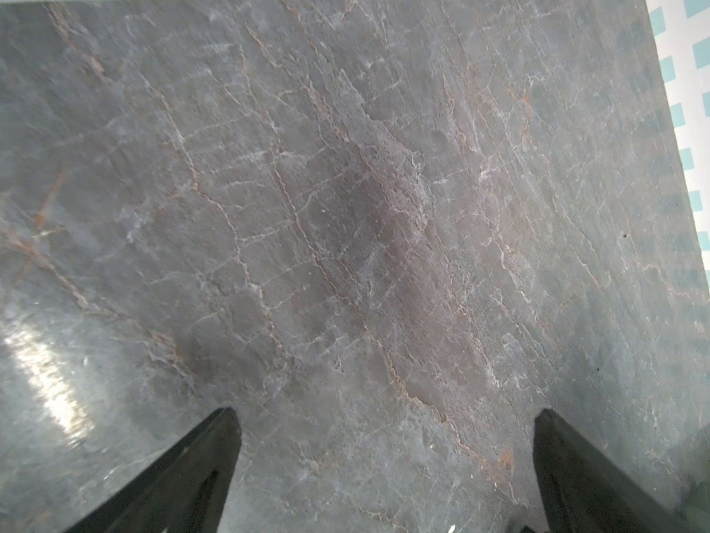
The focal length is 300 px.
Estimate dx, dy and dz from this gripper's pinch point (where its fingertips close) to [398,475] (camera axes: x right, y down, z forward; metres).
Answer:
(0.018, 0.064, 0.077)

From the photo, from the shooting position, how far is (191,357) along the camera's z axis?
13.4 cm

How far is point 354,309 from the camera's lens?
16.4cm

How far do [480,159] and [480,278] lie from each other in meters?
0.081

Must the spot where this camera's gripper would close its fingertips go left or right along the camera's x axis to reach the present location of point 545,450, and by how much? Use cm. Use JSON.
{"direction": "right", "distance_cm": 4.6}

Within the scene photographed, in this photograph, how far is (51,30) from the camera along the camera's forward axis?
11.9 centimetres

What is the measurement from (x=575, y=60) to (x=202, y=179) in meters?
0.342

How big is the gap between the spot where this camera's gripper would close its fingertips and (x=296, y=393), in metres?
0.067

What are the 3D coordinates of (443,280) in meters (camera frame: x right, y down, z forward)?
(0.059, 0.008, 0.190)

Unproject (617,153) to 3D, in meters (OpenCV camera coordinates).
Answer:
(0.284, -0.114, 0.291)

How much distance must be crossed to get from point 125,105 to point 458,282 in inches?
7.43

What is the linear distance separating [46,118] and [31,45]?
0.025 metres

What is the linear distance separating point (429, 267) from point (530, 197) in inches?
4.64

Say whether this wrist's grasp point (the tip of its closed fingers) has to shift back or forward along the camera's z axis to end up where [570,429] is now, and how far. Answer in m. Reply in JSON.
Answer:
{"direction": "back", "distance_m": 0.017}

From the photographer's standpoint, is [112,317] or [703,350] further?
[703,350]

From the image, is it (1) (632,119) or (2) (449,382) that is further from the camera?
(1) (632,119)

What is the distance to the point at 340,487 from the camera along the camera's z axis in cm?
15.9

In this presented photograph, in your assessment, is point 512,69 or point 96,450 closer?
point 96,450

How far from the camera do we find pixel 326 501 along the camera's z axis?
15.6 cm

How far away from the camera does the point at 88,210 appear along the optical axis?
12.2cm

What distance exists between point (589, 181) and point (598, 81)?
0.108 meters

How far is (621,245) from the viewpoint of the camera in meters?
0.286

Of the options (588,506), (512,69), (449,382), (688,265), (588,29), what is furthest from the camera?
(688,265)

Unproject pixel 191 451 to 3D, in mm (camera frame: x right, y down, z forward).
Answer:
(-43, 46, 85)

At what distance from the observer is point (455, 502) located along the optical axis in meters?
0.188

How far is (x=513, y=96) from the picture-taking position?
0.734 ft

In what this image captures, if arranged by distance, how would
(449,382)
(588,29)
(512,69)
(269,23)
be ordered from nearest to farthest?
(269,23) → (449,382) → (512,69) → (588,29)
